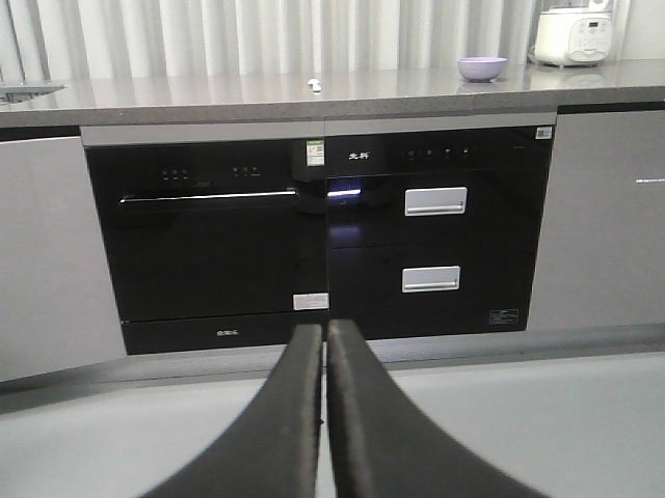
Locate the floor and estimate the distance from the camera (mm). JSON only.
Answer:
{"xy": [540, 415], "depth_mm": 1375}

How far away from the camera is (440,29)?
5.950ft

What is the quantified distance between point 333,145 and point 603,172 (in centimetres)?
71.4

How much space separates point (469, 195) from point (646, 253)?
560mm

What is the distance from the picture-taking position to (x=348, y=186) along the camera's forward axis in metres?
1.335

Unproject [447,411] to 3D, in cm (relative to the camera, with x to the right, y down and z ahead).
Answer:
(34.3, 49.8, 140.1)

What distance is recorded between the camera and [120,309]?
1.427 m

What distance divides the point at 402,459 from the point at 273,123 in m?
1.230

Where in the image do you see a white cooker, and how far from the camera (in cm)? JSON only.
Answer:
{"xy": [573, 37], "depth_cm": 161.7}

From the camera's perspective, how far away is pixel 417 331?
1.531m

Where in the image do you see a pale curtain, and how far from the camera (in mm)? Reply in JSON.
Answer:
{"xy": [207, 37], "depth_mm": 1761}

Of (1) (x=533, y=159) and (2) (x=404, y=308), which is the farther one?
(2) (x=404, y=308)

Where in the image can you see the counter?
[207,100]

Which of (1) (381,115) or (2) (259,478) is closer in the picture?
(2) (259,478)

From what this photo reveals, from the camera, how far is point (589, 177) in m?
1.363

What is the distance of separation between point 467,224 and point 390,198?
228 mm

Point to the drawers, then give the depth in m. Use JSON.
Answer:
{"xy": [435, 239], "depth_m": 1.412}

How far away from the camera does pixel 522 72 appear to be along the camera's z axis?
1.609 meters

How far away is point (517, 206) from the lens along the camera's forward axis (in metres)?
1.389

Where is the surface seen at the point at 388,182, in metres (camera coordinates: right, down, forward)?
(0.177, -0.118, 1.338)

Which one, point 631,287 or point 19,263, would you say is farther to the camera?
point 631,287

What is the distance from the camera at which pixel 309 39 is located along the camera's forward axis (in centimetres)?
180.2

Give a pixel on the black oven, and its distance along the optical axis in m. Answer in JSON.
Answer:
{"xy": [207, 239], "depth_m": 1.361}
